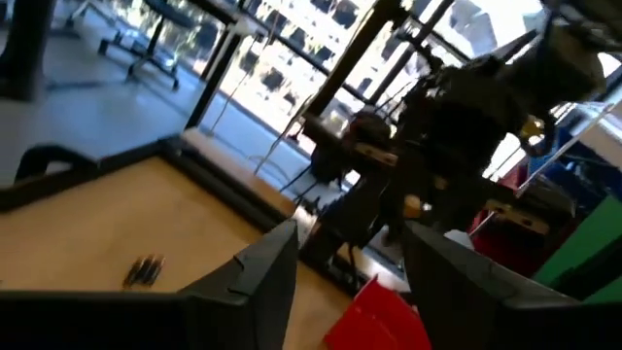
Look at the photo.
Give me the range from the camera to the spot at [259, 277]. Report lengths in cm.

Maybe 6.5 cm.

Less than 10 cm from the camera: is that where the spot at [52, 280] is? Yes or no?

No.

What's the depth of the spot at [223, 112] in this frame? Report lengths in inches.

The spot at [223, 112] sits about 117.5 in away.

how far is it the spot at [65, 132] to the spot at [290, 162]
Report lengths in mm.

I get 1673 mm.

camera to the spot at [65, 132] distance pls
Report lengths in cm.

I'd say 168.2 cm.

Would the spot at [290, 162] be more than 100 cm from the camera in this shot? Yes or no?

Yes.

